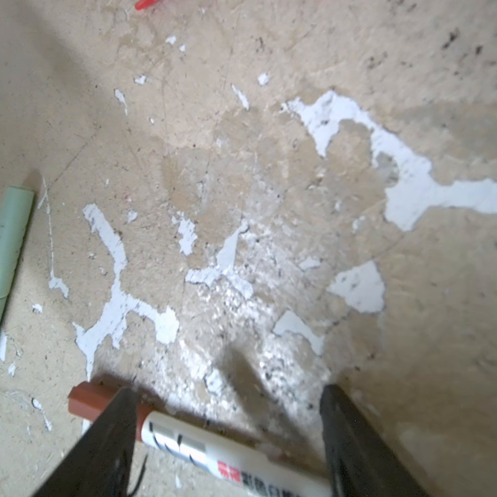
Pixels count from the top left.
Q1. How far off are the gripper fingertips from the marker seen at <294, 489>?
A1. approximately 3.1 centimetres

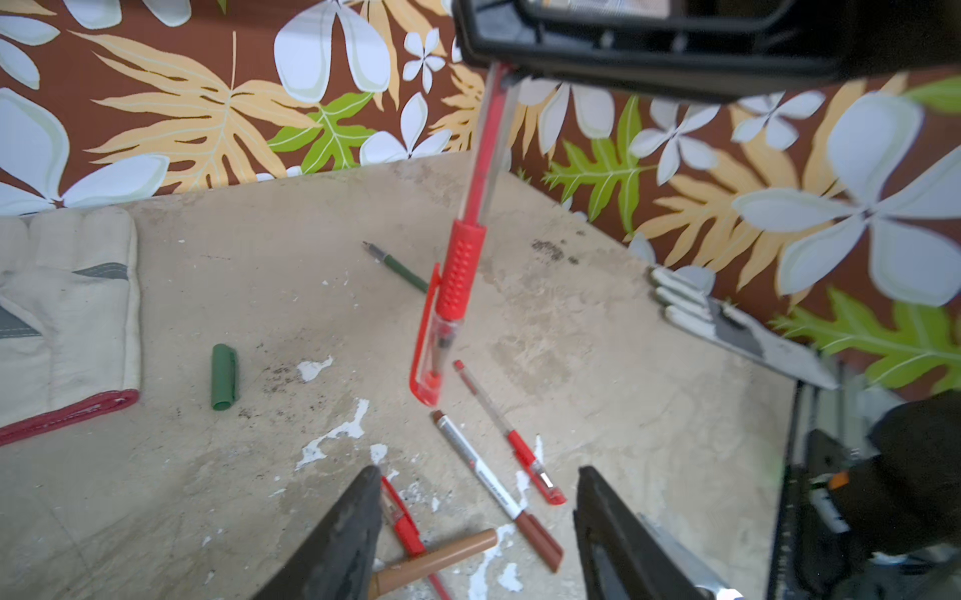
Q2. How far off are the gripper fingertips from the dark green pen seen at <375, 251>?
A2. approximately 38.1 centimetres

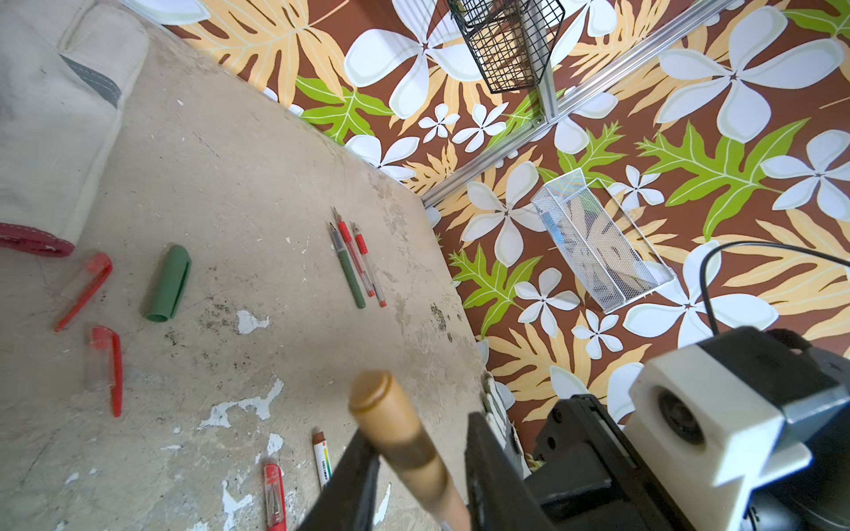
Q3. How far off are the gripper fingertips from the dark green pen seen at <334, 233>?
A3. approximately 36.0 centimetres

